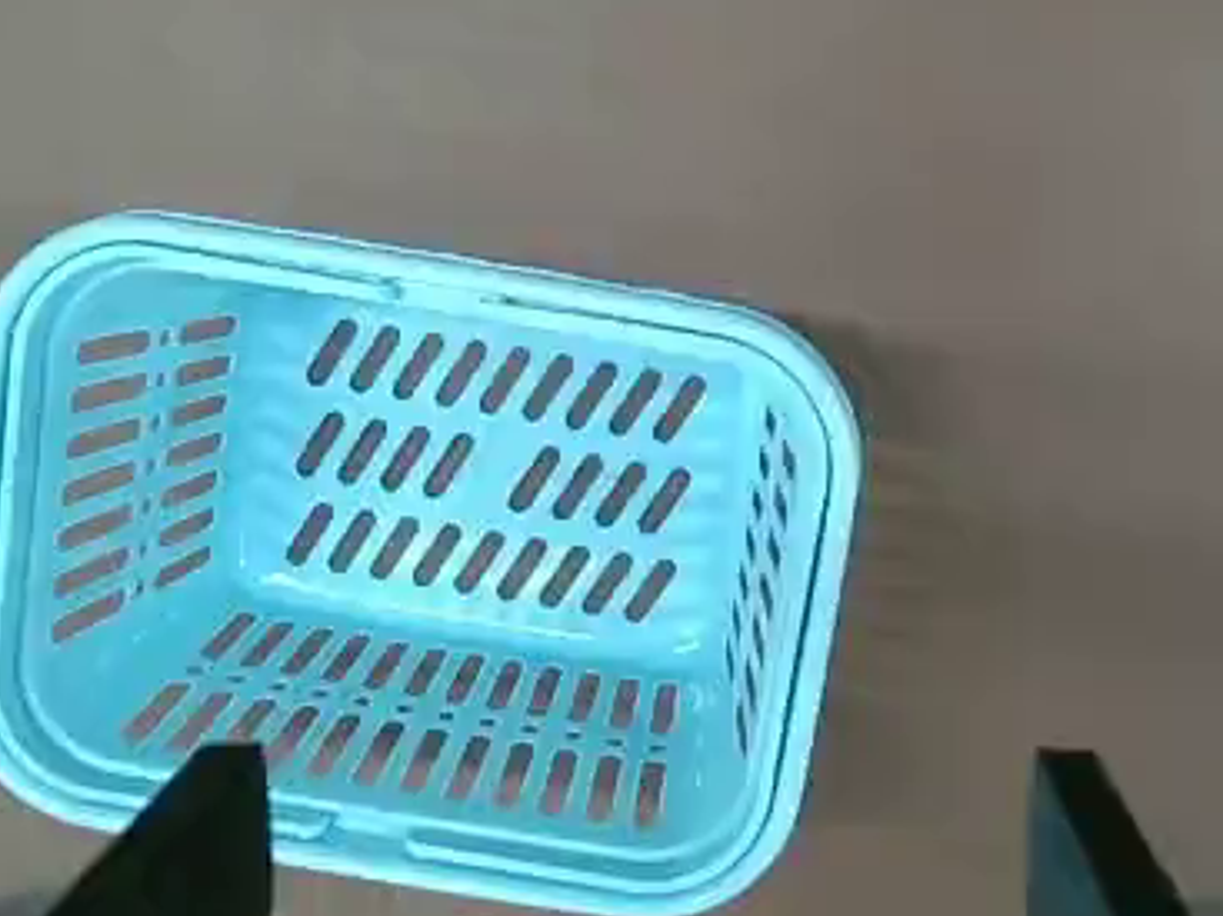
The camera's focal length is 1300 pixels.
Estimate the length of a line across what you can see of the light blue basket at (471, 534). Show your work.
Physical size ≈ 23.5 cm
Edge pixels: (343, 869), (445, 258)
Size in pixels = √((445 − 343)² + (869 − 258)²) = 619 px
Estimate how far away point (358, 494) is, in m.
0.650
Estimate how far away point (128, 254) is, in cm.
46.2
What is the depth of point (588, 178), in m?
0.629
